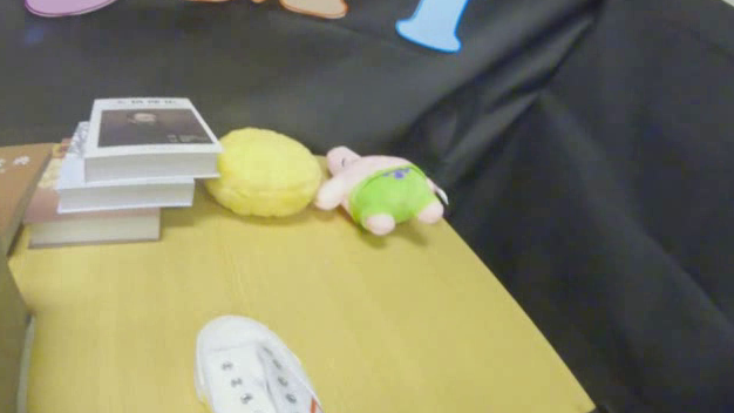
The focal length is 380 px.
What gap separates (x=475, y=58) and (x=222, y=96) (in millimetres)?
606

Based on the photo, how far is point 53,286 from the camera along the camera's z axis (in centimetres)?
29.6

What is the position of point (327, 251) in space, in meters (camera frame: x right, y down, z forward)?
(-0.051, 0.067, 0.498)

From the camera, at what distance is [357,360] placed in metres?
0.356

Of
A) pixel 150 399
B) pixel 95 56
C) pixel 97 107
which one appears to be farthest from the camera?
pixel 95 56

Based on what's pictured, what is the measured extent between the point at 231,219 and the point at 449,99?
2.300 feet

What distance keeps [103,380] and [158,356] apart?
0.200 ft

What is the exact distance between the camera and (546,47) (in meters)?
0.920

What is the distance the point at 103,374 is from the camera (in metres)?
0.244

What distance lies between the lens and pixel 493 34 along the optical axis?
87.2cm

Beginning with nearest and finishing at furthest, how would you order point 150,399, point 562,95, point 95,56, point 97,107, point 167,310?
1. point 150,399
2. point 167,310
3. point 97,107
4. point 95,56
5. point 562,95

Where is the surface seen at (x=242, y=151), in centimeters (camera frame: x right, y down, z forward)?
(-16.4, -9.0, 49.8)

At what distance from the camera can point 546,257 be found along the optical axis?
937mm

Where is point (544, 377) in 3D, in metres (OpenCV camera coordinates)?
(0.235, 0.236, 0.411)

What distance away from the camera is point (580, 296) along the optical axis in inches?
33.01

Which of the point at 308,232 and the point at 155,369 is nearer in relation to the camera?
the point at 155,369

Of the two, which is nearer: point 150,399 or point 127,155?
point 150,399

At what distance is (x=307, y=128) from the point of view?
0.892 m

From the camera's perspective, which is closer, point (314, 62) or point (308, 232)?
point (308, 232)

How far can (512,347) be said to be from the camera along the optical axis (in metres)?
0.441

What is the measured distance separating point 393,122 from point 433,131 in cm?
12.0

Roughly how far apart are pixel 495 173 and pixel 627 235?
0.442 meters

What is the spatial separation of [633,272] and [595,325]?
0.184 meters
